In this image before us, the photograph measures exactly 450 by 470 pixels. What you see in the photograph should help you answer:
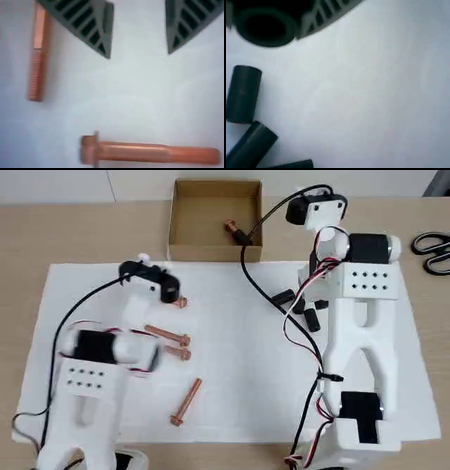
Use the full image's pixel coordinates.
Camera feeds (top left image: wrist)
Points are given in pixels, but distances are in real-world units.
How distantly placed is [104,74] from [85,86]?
29 millimetres

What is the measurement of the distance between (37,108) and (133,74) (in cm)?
13.5

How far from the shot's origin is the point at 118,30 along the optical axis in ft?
0.610

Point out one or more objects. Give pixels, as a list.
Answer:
- bolt [150, 154]

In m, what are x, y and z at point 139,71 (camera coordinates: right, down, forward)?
(0.039, -0.013, 0.200)

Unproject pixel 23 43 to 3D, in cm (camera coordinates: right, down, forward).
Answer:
(-10.1, -4.6, 19.1)

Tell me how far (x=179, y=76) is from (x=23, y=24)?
0.197 m

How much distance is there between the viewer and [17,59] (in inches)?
7.73

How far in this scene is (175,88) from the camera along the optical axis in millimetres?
206

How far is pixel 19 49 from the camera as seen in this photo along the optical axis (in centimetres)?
19.3

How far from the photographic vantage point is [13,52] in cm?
19.4

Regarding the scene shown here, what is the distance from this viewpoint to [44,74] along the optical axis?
201 millimetres

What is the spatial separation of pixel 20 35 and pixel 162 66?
0.175m

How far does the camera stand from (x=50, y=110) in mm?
215

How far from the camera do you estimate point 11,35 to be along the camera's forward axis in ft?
0.619
